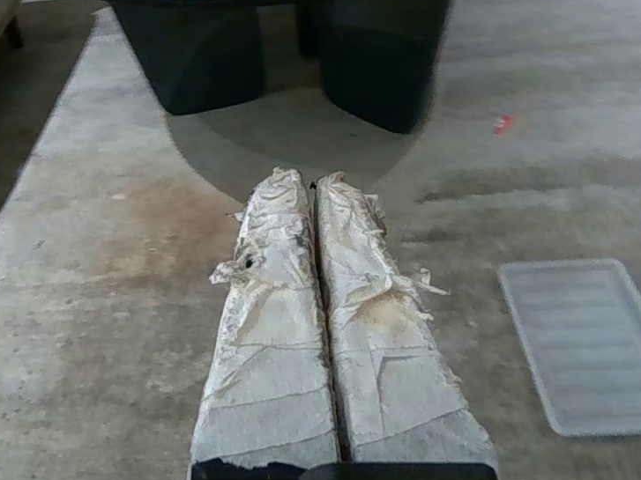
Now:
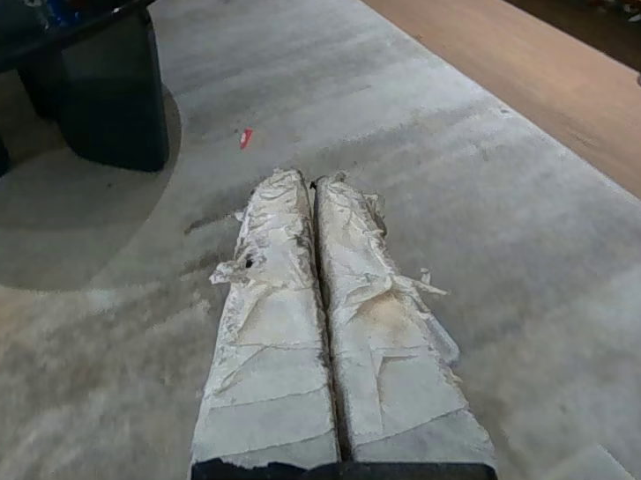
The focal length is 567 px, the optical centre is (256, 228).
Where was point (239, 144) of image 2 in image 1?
[494, 128]
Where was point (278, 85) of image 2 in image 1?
[551, 77]
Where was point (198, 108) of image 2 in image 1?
[457, 81]
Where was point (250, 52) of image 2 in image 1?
[527, 35]
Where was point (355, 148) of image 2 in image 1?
[628, 166]
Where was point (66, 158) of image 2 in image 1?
[315, 99]
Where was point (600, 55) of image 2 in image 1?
out of view
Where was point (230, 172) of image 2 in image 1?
[478, 154]
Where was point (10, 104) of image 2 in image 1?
[273, 35]
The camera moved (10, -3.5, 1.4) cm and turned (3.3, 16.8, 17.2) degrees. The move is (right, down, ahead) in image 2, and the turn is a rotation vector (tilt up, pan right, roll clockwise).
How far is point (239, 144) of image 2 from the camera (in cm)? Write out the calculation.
In image 1: (494, 128)
Lens distortion: small
Without the rotation = (494, 128) rotated by (-3.3, -16.8, -17.2) degrees = (285, 130)
Shift in x = 285 - 239 = 46 px
Pixels from centre = 285 - 256 = 29 px
Depth = (focal length * move right - pixels from centre * move ahead) / shift = (567 * 10 - 29 * 1.4) / 46 = (5670 - 40.6) / 46 = 5629.4 / 46 = 122.4 cm
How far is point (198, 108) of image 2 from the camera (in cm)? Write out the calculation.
In image 1: (457, 81)
Lens distortion: small
Without the rotation = (457, 81) rotated by (-3.3, -16.8, -17.2) degrees = (240, 96)
Shift in x = 240 - 198 = 42 px
Pixels from centre = 240 - 256 = -16 px
Depth = (focal length * move right - pixels from centre * move ahead) / shift = (567 * 10 - (-16) * 1.4) / 42 = (5670 - (-22.4)) / 42 = 5692.4 / 42 = 135.5 cm
